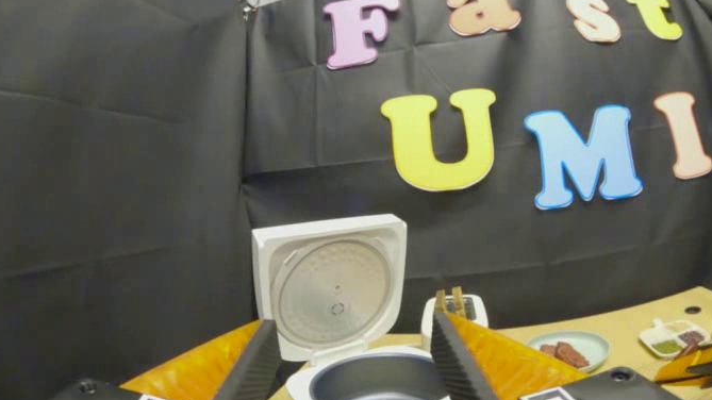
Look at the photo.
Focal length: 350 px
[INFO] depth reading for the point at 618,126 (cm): 76.8
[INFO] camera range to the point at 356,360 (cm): 53.3
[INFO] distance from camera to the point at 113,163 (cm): 67.5
